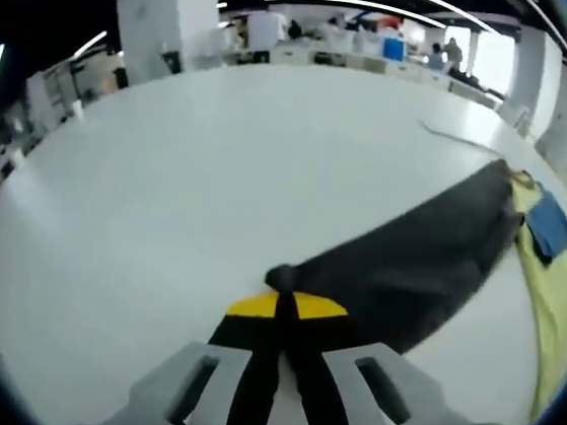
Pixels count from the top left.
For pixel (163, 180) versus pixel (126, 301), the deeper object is pixel (163, 180).
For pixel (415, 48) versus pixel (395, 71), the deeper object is pixel (415, 48).
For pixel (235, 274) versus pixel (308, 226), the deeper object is pixel (308, 226).
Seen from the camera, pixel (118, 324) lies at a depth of 107 mm.
